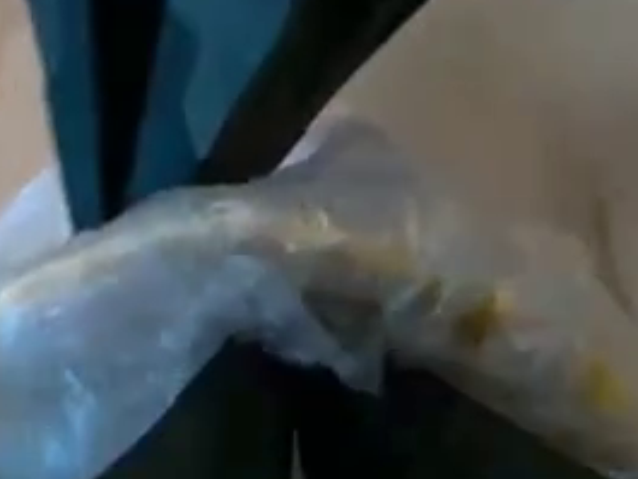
Input: Find the distance between the spot at pixel [340, 347] and the spot at pixel [160, 367]. I need it in inches. Just the number.
Output: 0.8
Input: closer to camera: the spot at pixel [22, 20] or the spot at pixel [111, 263]?
Output: spot at pixel [111, 263]
Input: distance from camera to the spot at pixel [374, 347] in inches? Just the number.
Output: 3.3
Input: What's the distance from my viewpoint to the spot at pixel [477, 328] in inches? Just the number.
Output: 3.3
Input: Report the depth value at the spot at pixel [340, 347]. I need it in inches. Just the number.
Output: 3.4
Input: How far does the camera sit from the spot at pixel [449, 297] in inches? Just the number.
Output: 3.3
Input: Is the spot at pixel [160, 367] in excess of 2 inches from the lens? Return a boolean.
Output: true
Input: Checking: how far is the spot at pixel [374, 347] from the spot at pixel [22, 20] in inches? Just the number.
Output: 5.3
